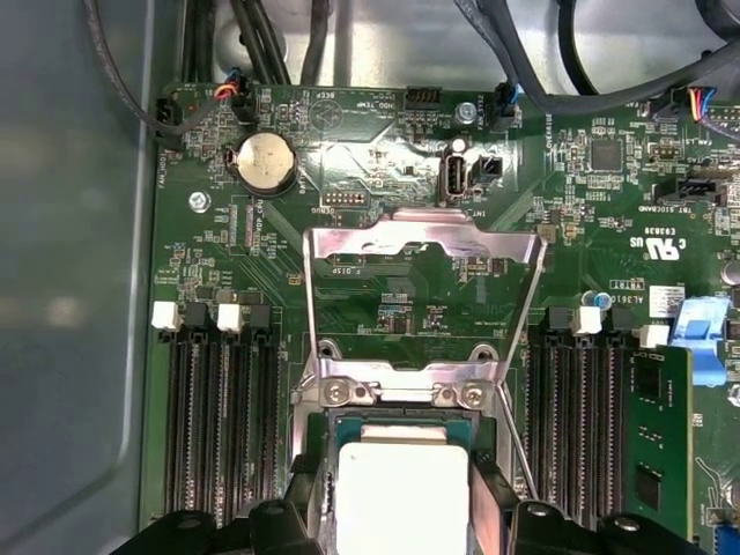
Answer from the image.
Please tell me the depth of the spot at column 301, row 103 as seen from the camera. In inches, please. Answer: 6.5
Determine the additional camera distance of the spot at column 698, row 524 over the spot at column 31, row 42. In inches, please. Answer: 2.1
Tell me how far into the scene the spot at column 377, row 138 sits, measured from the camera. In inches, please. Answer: 6.5
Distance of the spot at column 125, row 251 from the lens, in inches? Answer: 5.9
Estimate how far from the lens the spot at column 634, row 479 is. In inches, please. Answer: 5.9
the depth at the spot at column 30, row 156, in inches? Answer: 4.2
